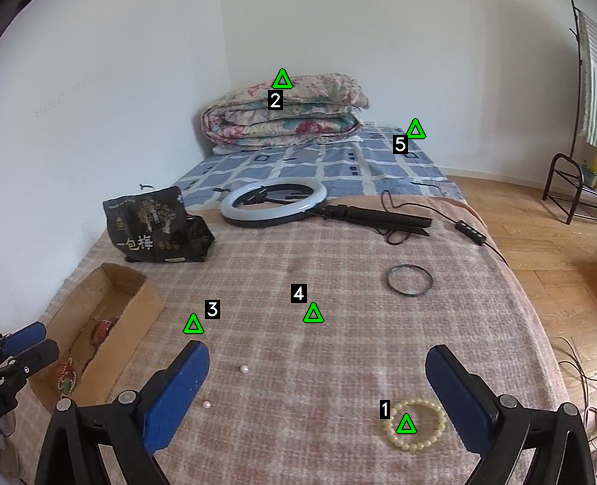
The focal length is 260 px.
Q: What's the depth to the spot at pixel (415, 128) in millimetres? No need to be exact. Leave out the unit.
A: 1410
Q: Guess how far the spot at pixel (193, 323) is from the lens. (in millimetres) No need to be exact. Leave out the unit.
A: 339
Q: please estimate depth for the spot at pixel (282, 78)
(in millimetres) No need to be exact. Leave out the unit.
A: 1038
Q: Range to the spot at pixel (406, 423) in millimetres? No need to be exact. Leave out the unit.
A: 195
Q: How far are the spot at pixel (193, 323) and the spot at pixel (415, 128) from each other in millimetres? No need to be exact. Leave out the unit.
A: 1610
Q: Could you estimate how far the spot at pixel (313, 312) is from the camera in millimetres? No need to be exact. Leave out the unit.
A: 334
